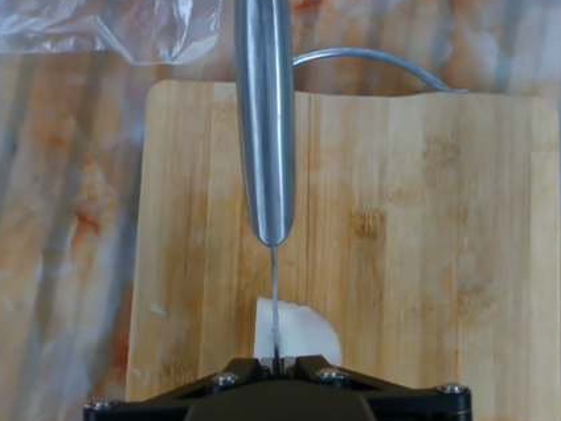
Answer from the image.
Can you tell how far the spot at (363, 46) is from the camera?
1. 0.173 metres
2. 0.357 metres
2
Depth of the spot at (541, 4) from the viewer?
1. 0.361 metres
2. 0.257 metres
3. 0.508 metres
1
How far away from the viewer does the spot at (73, 307) sit?
1. 0.342 metres
2. 0.174 metres
1
